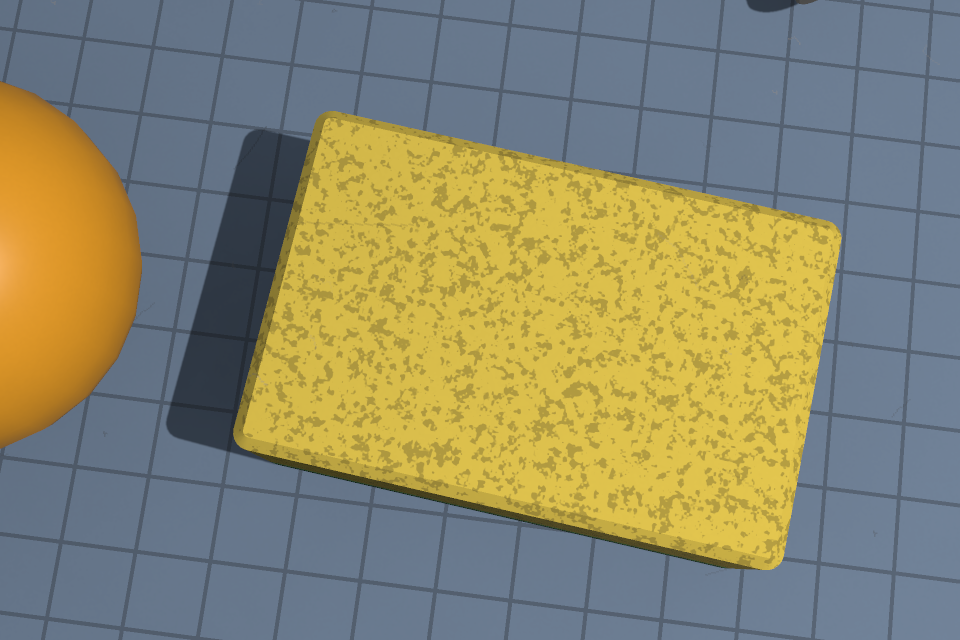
(1) Is it the surface at (840, 287) or the surface at (41, 272) that's farther from the camera?
Solution: surface at (840, 287)
(2) At what distance from the camera does the sponge at pixel (542, 342) appear in millimetres? Just the number.
Solution: 217
(3) I'd like the distance from the camera to the surface at (366, 98). I need it in millimetres. Just the number.
Solution: 264
